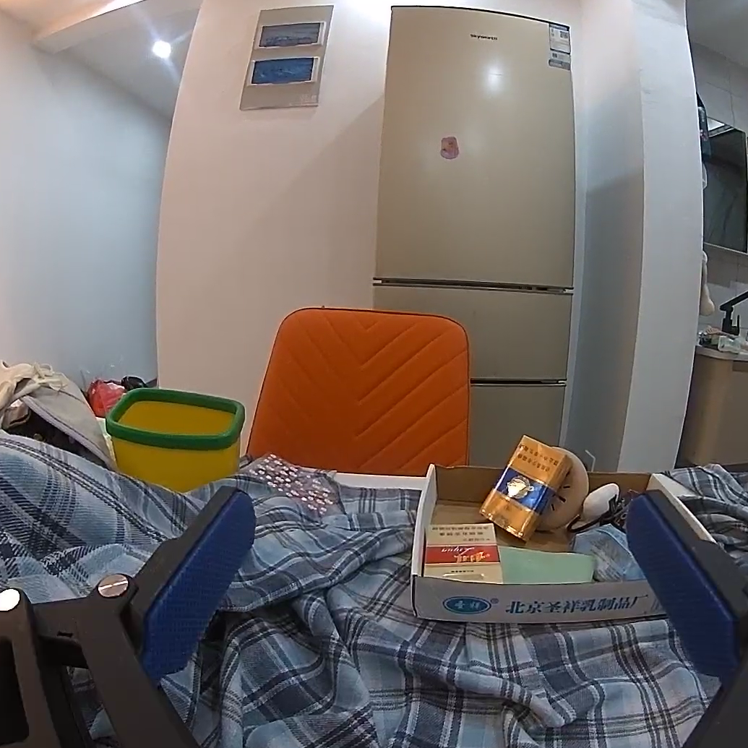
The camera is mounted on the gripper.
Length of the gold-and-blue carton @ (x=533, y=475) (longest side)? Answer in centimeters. 8.6 cm.
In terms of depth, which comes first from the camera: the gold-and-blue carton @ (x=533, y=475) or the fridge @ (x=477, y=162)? The gold-and-blue carton.
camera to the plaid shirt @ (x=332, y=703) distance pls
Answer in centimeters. 18.4 cm.
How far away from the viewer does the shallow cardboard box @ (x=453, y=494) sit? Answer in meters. 0.437 m.
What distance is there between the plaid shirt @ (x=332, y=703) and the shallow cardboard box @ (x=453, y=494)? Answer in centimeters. 26.8 cm.
